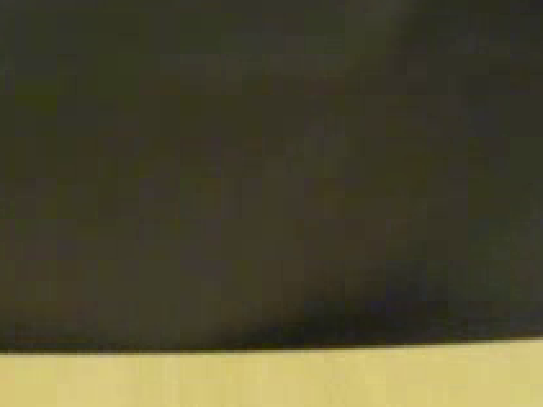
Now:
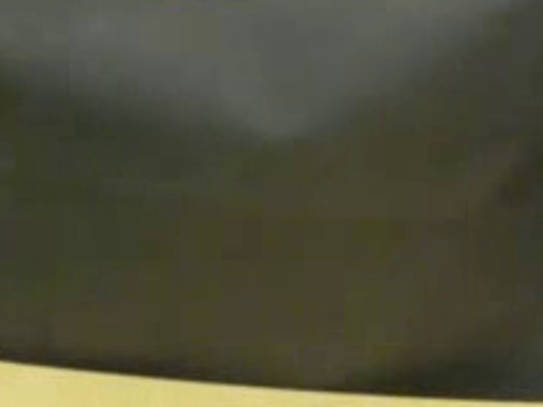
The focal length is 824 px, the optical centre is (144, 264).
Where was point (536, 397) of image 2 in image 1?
[490, 336]
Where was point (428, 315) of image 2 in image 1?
[323, 230]
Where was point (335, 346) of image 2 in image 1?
[199, 286]
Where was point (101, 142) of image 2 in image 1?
out of view
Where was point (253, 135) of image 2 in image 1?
out of view
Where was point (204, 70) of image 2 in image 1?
out of view
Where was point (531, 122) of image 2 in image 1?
out of view
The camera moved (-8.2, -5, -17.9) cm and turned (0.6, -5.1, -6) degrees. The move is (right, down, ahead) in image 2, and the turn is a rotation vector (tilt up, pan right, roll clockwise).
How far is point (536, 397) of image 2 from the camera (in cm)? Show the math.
In image 1: (490, 336)
Lens distortion: too large to triangulate
Estimated depth: about 65.4 cm
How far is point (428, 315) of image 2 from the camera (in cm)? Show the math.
In image 1: (323, 230)
Lens distortion: too large to triangulate
Estimated depth: about 62.2 cm
